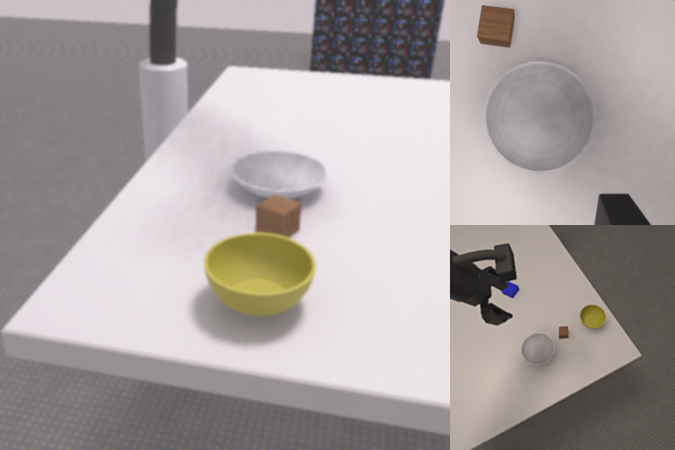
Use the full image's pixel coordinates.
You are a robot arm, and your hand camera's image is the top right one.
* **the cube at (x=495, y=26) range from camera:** 13.3 inches
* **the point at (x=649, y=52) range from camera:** 15.3 inches
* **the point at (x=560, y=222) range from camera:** 14.6 inches
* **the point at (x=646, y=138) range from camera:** 15.1 inches
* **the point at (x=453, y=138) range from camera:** 14.2 inches
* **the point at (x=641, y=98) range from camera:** 15.2 inches
